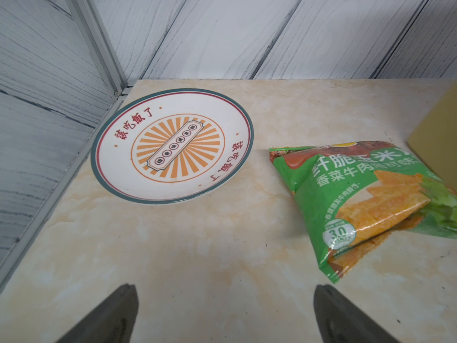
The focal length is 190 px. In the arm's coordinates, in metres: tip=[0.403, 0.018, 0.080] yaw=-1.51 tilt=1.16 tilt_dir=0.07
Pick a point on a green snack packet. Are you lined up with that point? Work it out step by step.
Green snack packet: at (364, 190)
Spot straight below the gripper: (222, 312)
Error right in the image ~ 0.112 m
Error up in the image ~ 0.067 m
Image right, in the arm's axes = (cos(yaw), sin(yaw)) = (cos(-1.51), sin(-1.51)) = (0.061, -0.998)
Image up, in the arm's axes = (-sin(yaw), cos(yaw)) = (0.998, 0.061)
Move = error right * image right + error up * image up = 0.112 * (0.061, -0.998) + 0.067 * (0.998, 0.061) = (0.074, -0.108) m
Goal = tip + move = (0.403, 0.018) + (0.074, -0.108) = (0.477, -0.090) m
Distance to move = sqrt(0.074**2 + (-0.108)**2) = 0.131 m
Lined up (within 0.02 m)? 0.131 >= 0.02, so no
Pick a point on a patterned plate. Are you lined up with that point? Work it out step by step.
Patterned plate: at (173, 145)
Spot straight below the gripper: (222, 312)
Error right in the image ~ -0.061 m
Error up in the image ~ 0.171 m
Image right, in the arm's axes = (cos(yaw), sin(yaw)) = (cos(-1.51), sin(-1.51)) = (0.061, -0.998)
Image up, in the arm's axes = (-sin(yaw), cos(yaw)) = (0.998, 0.061)
Move = error right * image right + error up * image up = -0.061 * (0.061, -0.998) + 0.171 * (0.998, 0.061) = (0.167, 0.071) m
Goal = tip + move = (0.403, 0.018) + (0.167, 0.071) = (0.570, 0.089) m
Distance to move = sqrt(0.167**2 + 0.071**2) = 0.181 m
Lined up (within 0.02 m)? 0.181 >= 0.02, so no
